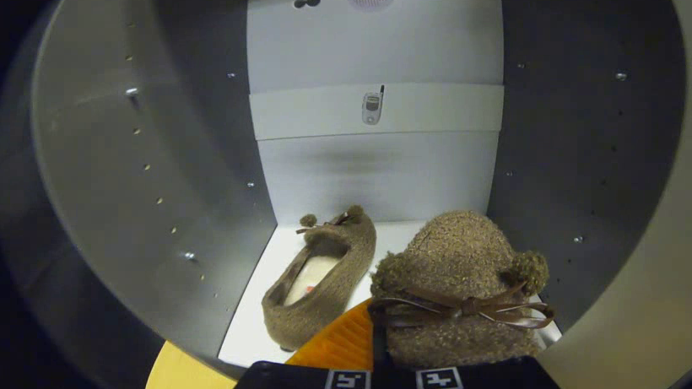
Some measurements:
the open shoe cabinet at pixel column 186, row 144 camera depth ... 22.3 centimeters
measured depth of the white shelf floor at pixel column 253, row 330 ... 23.3 centimeters
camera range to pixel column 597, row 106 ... 13.4 centimeters
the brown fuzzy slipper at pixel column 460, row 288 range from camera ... 10.8 centimeters
